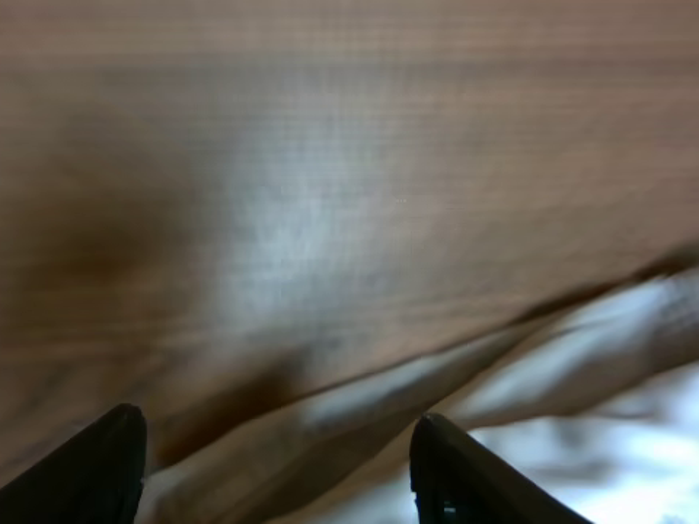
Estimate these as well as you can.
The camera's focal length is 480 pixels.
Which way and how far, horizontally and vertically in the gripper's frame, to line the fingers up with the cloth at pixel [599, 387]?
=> 11.6 cm to the right, 4.4 cm down
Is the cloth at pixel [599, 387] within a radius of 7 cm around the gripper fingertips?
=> No
